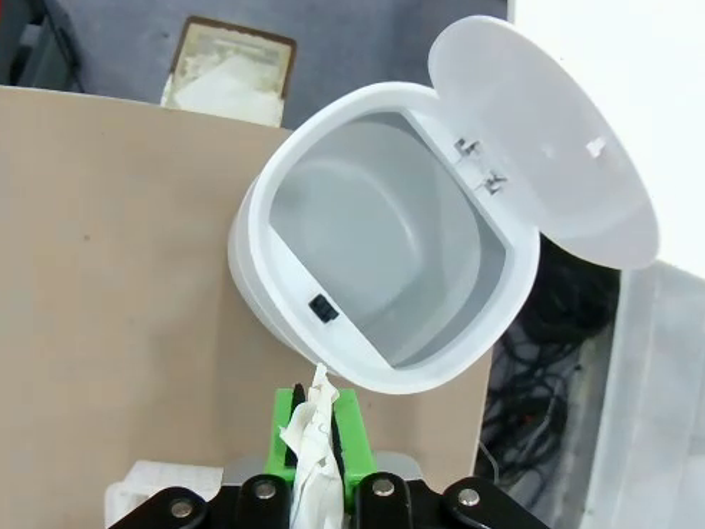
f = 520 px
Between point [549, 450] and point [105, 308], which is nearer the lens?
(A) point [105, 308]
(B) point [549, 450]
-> (A) point [105, 308]
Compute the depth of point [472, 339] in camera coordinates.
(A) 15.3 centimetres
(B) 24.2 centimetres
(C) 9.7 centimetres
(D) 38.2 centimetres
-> (B) 24.2 centimetres
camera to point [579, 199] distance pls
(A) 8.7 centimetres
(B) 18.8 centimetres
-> (B) 18.8 centimetres
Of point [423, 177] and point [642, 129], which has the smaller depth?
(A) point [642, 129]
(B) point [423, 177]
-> (B) point [423, 177]
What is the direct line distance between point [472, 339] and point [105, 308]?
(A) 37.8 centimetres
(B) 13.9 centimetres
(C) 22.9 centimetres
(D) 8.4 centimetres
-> (C) 22.9 centimetres
